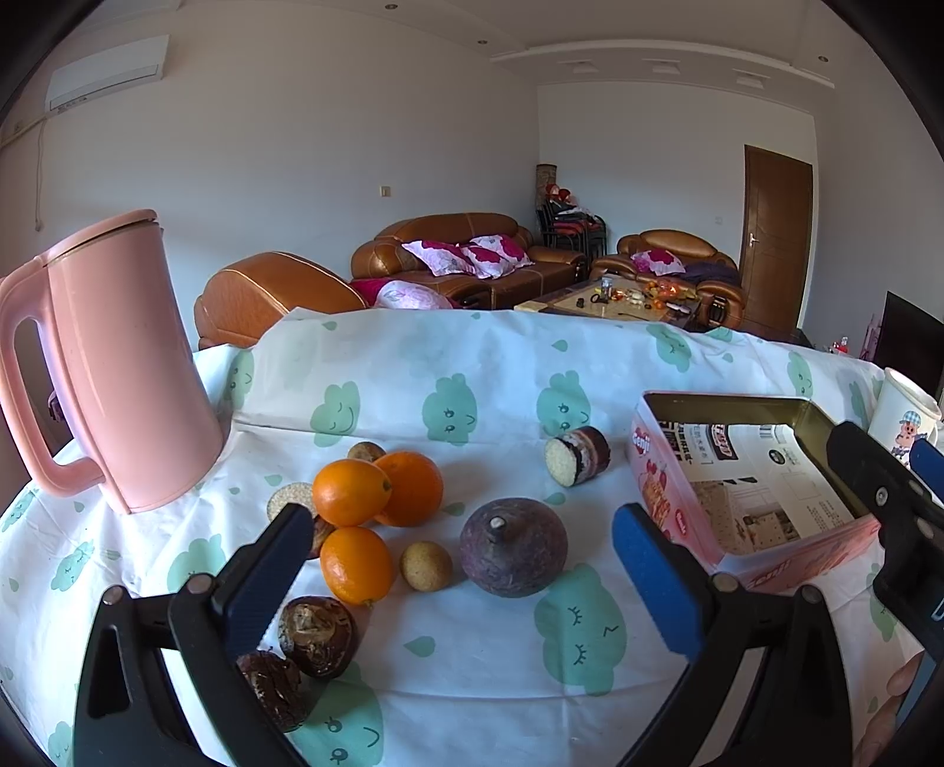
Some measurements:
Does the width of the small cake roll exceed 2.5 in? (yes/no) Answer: No.
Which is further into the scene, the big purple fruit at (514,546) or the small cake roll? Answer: The small cake roll.
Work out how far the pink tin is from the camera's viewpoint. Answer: Roughly 8.2 in.
